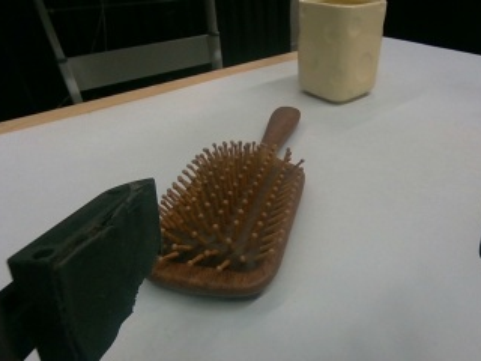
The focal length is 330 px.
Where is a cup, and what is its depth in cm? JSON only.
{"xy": [340, 47], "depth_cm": 36.2}
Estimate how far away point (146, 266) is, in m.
0.082
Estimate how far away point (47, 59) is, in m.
1.423
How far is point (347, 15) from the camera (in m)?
0.342
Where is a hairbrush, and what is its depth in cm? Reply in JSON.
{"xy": [235, 215], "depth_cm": 19.3}
